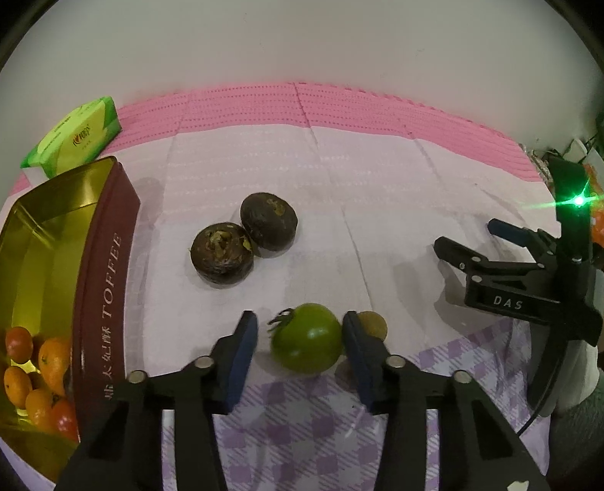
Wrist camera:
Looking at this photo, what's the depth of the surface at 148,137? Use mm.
~222 millimeters

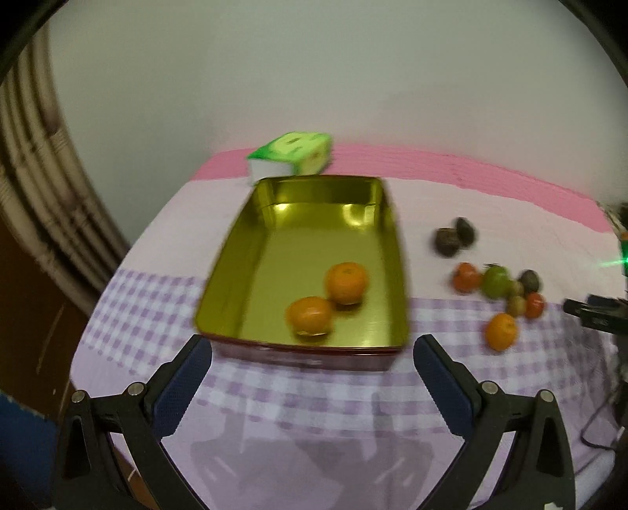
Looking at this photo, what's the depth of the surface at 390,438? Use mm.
~151 millimeters

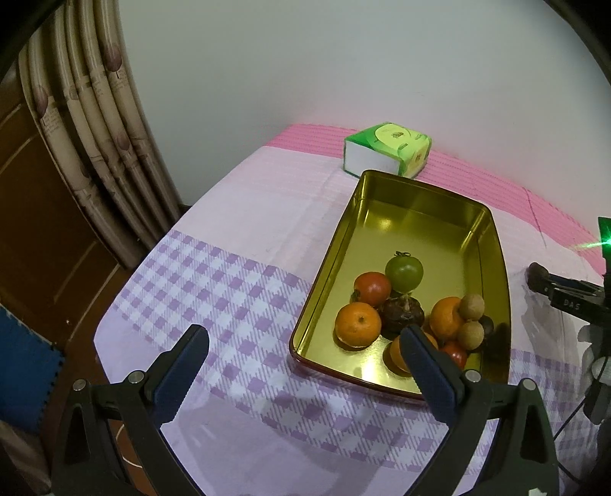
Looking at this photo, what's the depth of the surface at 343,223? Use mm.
~218 millimeters

